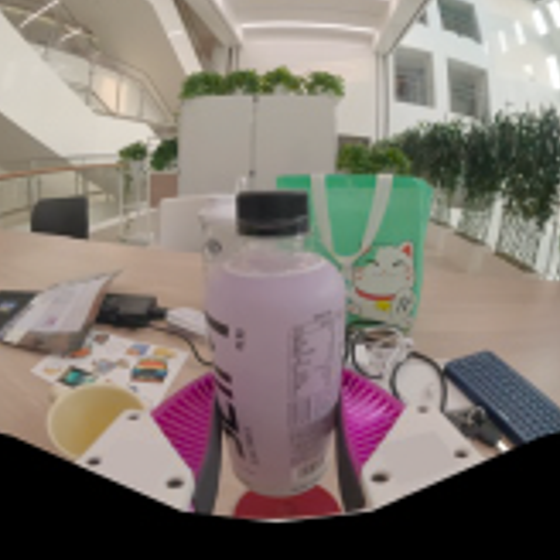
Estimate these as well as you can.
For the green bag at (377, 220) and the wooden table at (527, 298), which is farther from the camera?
The wooden table
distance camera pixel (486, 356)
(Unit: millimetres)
391 mm
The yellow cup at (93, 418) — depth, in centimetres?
21.5 cm
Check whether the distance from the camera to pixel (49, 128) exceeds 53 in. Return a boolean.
True
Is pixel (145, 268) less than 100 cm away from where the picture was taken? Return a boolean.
True
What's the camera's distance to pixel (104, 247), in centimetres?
90.3 cm
